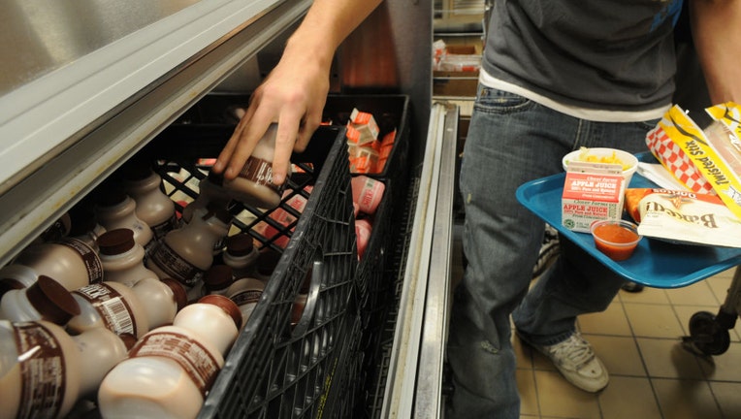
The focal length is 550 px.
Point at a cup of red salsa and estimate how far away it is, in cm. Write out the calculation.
Pixel: (615, 238)
Edges: (590, 229), (636, 245)
Apparent size = sqrt((636 - 590)^2 + (245 - 229)^2) = 49 px
Real size ≈ 6.5 cm
Depth = focal length * real size / apparent size = 550 * 6.5 / 49 = 73.0 cm
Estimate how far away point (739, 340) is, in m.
1.491
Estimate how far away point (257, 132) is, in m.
0.636
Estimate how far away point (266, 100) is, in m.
0.655
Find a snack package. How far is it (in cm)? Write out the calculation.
Pixel: (675, 151)
Edges: (662, 117), (696, 192)
Apparent size = sqrt((696 - 662)^2 + (192 - 117)^2) = 82 px
Real size ≈ 12.5 cm
Depth = focal length * real size / apparent size = 550 * 12.5 / 82 = 83.8 cm
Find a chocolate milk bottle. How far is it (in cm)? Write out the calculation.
Pixel: (126, 306)
Edges: (72, 317), (184, 299)
Apparent size = sqrt((184 - 72)^2 + (317 - 299)^2) = 113 px
Real size ≈ 11.3 cm
Depth = focal length * real size / apparent size = 550 * 11.3 / 113 = 55.0 cm
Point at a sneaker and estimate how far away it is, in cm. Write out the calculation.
Pixel: (576, 363)
Edges: (518, 334), (606, 383)
Apparent size = sqrt((606 - 518)^2 + (383 - 334)^2) = 101 px
Real size ≈ 25.6 cm
Depth = focal length * real size / apparent size = 550 * 25.6 / 101 = 139.4 cm
